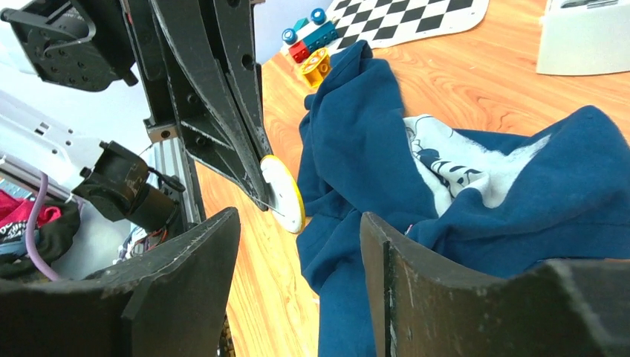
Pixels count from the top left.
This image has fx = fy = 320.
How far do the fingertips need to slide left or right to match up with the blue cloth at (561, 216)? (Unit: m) Right 0.148 metres.
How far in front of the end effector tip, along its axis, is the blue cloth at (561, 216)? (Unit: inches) Roughly 0.6 inches.
